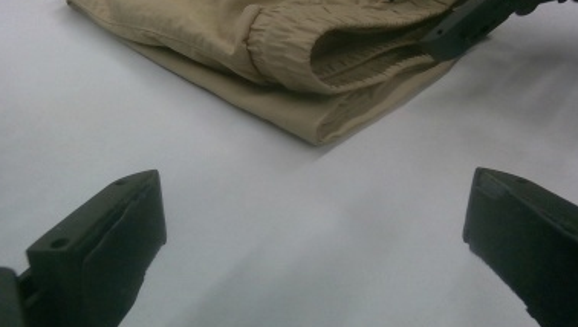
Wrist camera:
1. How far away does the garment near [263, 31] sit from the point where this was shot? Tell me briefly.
The garment near [263, 31] is at a depth of 165 millimetres.
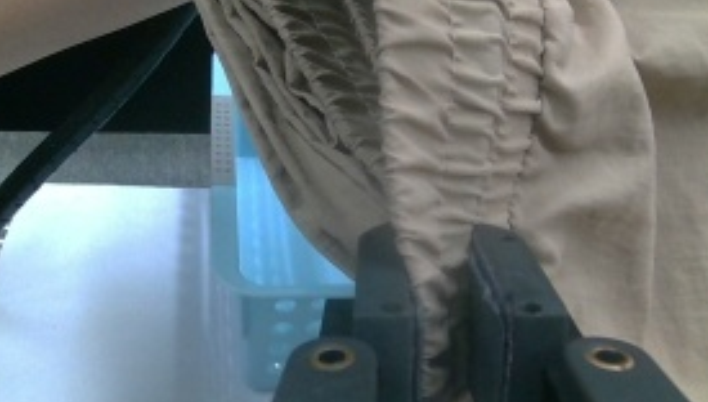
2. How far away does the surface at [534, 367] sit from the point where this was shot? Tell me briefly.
The surface at [534, 367] is at a depth of 73 millimetres.
